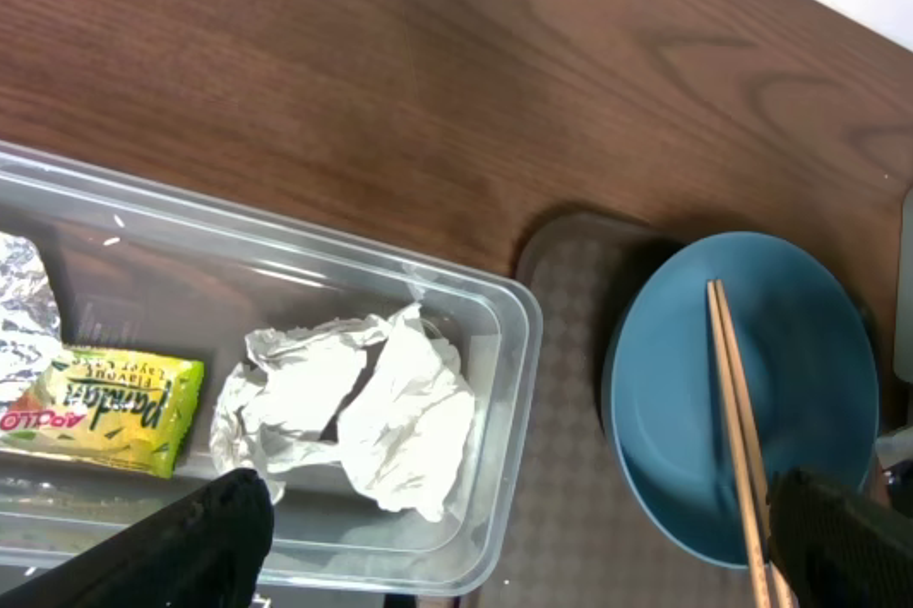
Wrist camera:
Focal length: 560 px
Question: How far is it, along the gripper's heading, from the fingertips to the foil (mm)?
Answer: around 150 millimetres

Question: How far laterally do the gripper fingers have to travel to be aligned with the foil (mm)?
Answer: 228 millimetres to the left

